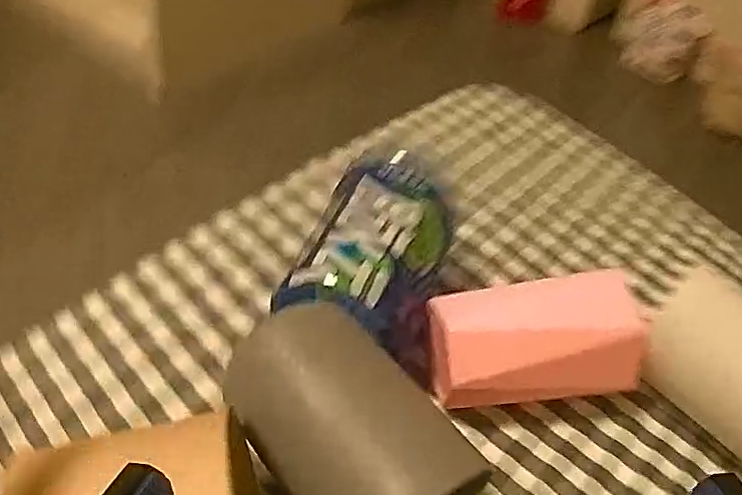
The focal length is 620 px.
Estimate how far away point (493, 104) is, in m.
0.490
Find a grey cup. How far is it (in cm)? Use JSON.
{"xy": [363, 454], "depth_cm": 20.9}
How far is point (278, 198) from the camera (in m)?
0.374
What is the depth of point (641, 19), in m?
1.686
